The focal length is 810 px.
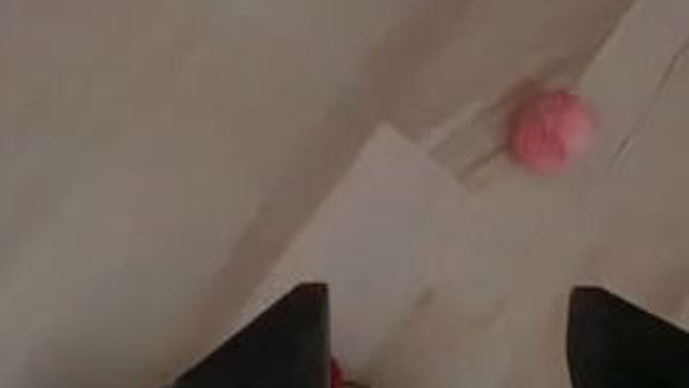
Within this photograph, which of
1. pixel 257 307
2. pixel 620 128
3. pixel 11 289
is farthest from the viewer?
pixel 620 128

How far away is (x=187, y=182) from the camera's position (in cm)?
23.4

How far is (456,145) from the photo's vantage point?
0.838 feet

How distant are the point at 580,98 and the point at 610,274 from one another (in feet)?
0.217

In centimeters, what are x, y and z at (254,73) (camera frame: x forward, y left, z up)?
(23.3, 2.5, 3.5)

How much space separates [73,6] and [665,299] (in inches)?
8.83

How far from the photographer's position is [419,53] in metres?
0.245

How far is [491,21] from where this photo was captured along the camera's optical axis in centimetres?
25.0

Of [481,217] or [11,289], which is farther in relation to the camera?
[481,217]

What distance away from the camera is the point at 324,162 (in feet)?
0.802

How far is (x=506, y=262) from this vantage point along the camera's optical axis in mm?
270

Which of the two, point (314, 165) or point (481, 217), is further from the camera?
point (481, 217)

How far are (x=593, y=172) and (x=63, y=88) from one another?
171mm

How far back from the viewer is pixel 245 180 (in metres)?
0.239

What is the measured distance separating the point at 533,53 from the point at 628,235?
77mm

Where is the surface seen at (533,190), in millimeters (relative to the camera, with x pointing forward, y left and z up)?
(267, -63, 1)

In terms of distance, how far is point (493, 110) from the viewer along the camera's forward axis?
256 millimetres

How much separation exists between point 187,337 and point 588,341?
0.169 meters

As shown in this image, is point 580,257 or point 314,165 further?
point 580,257

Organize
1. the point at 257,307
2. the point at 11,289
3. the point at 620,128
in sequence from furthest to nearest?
the point at 620,128 > the point at 257,307 > the point at 11,289

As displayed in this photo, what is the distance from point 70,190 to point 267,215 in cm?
5.6

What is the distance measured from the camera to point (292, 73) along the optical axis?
0.774 feet

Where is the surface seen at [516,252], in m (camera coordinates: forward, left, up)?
(0.271, -0.058, -0.020)
